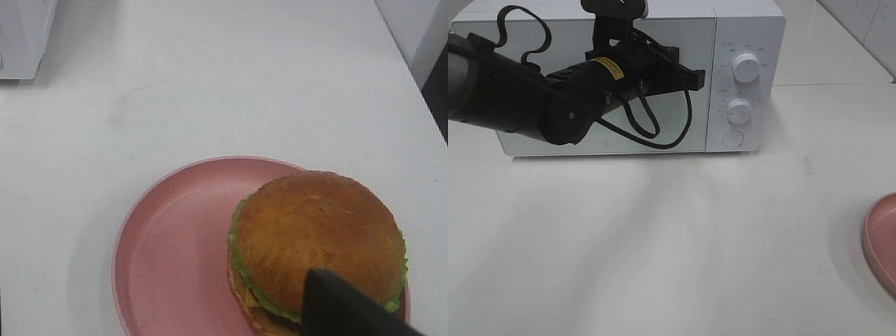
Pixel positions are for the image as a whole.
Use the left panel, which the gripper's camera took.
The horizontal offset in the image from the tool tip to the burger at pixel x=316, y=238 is four inches right.
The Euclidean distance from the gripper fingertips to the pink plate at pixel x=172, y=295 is ten inches.
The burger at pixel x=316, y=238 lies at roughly twelve inches from the camera.
